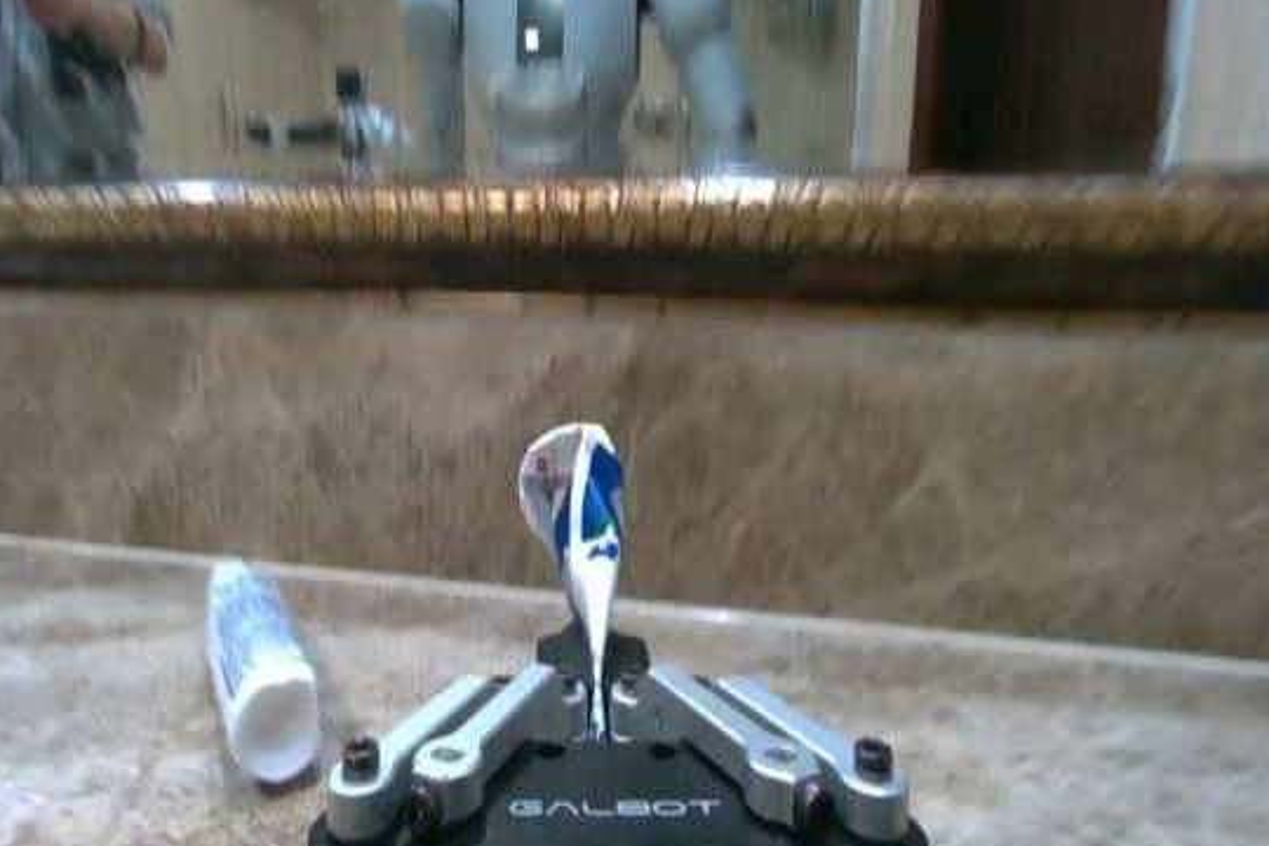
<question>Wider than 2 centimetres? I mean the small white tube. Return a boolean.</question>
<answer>true</answer>
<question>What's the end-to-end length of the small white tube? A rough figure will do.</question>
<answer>My estimate is 10 centimetres.</answer>
